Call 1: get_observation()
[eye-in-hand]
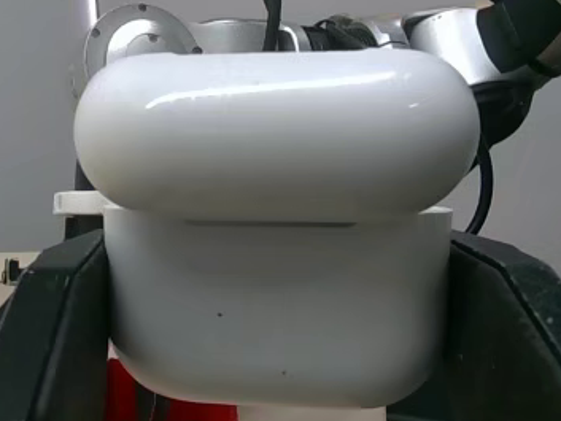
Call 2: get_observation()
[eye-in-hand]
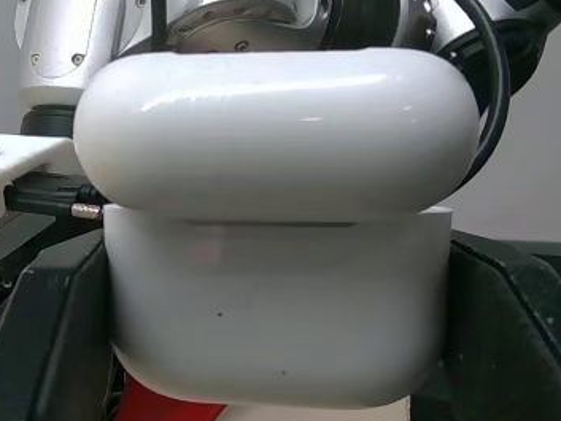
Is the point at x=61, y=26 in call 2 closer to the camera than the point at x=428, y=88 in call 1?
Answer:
No.
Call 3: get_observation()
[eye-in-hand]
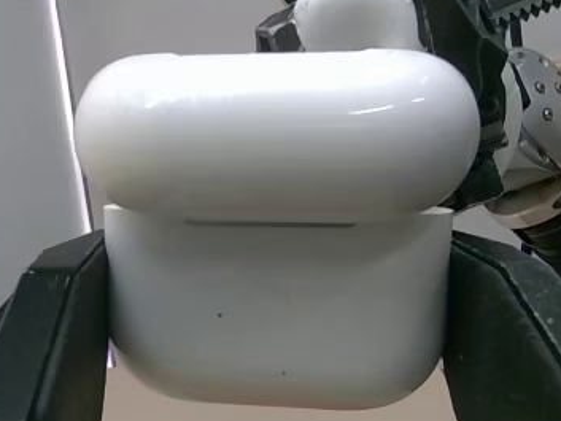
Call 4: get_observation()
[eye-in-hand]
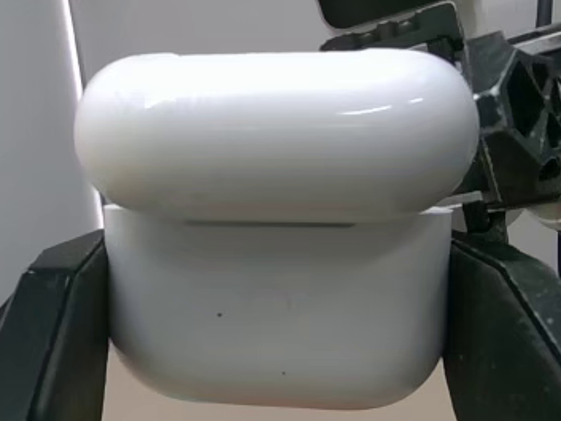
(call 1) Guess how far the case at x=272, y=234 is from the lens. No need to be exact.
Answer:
3 in.
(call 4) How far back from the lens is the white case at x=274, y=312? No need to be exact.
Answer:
4 in.
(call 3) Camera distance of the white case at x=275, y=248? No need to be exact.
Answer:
3 in.
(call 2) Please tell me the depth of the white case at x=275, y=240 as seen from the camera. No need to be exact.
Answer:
3 in.
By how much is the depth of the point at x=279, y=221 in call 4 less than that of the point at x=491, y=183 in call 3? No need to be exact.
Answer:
3 in.
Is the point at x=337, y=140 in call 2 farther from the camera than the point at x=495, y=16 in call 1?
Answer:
No.
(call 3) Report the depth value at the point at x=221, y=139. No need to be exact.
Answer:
3 in.
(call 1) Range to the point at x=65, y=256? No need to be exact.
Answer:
3 in.
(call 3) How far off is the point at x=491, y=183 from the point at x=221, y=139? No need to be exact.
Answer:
4 in.
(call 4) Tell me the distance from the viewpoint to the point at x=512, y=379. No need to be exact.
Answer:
3 in.
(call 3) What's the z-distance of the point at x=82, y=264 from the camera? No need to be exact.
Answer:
3 in.
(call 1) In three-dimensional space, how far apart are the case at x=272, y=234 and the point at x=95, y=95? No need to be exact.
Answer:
1 in.
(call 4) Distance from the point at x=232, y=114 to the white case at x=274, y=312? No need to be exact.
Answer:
1 in.
